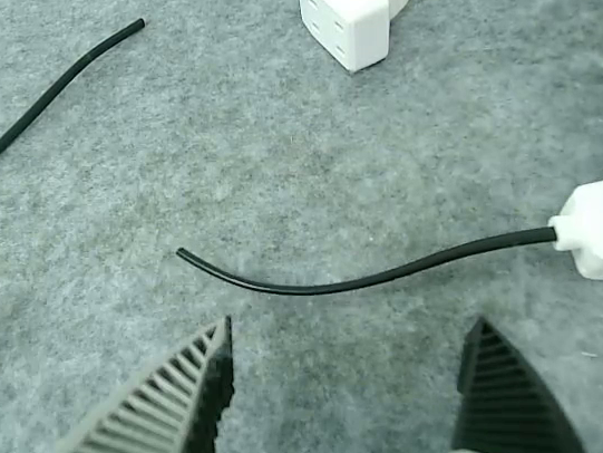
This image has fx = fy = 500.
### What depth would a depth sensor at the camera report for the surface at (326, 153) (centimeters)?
About 20.6 cm.

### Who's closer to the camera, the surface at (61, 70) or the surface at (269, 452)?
The surface at (269, 452).

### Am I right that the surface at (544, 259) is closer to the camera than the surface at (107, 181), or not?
Yes.

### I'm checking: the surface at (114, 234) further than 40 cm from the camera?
No.

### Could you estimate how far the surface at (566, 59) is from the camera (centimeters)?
About 20.9 cm.

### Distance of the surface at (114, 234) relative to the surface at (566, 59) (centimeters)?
About 19.6 cm.

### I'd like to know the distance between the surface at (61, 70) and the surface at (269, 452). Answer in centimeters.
About 21.4 cm.

